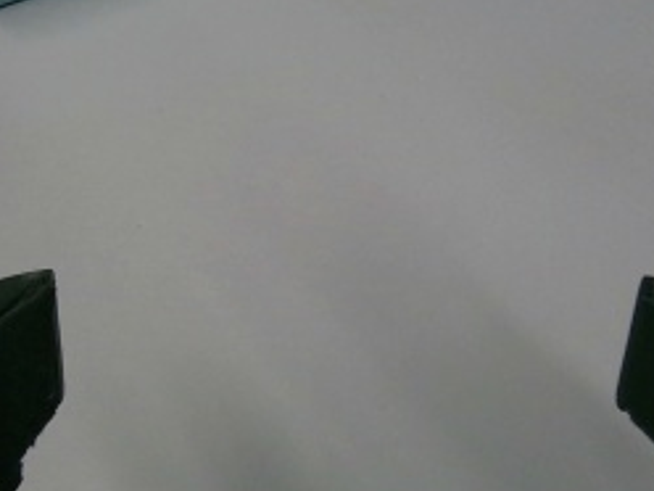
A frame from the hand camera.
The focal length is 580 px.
(1) For this image, determine the depth of the spot at column 505, row 204. Give it in metres. Answer in a sentence.
Solution: From the viewpoint of this photo, the spot at column 505, row 204 is 0.222 metres away.
(2) Can you tell if the spot at column 254, row 442 is closer to the camera than the spot at column 236, row 262? True or false?
Solution: true
(3) Tell me the distance between the camera and the spot at column 528, row 452. Give it in metres. Answer in a sentence.
Solution: Along the camera's viewing axis, the spot at column 528, row 452 is 0.161 metres out.
